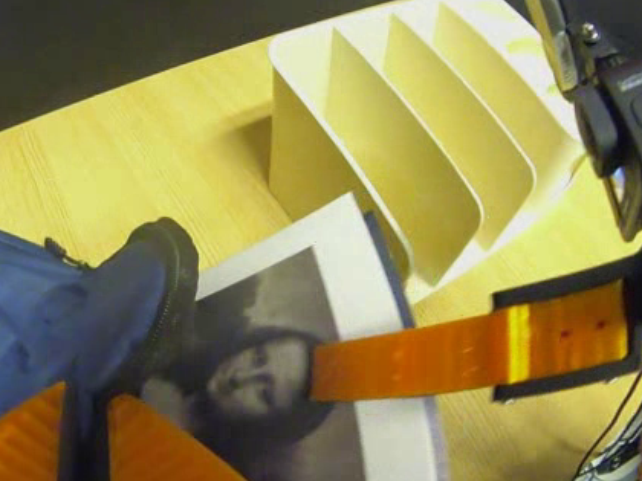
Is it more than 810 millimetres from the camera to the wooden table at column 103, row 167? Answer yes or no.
no
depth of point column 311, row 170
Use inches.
about 17.5 inches
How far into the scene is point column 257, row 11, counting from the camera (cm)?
about 64.2 centimetres
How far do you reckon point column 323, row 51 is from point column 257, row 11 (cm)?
about 26.0 centimetres
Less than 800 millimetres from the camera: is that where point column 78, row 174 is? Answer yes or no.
yes
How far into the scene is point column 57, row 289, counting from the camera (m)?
about 0.341 metres
